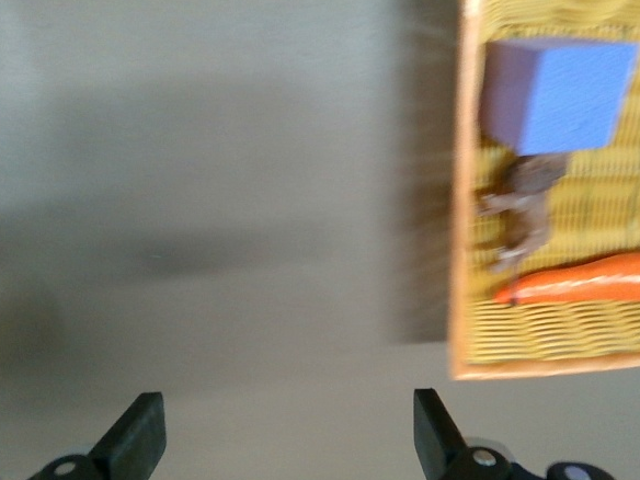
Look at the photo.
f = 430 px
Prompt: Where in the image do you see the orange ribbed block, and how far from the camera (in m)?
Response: No orange ribbed block in view.

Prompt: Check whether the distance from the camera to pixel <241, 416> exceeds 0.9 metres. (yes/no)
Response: No.

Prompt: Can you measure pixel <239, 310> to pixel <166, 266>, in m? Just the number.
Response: 0.071

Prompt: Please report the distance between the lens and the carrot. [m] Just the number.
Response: 0.348

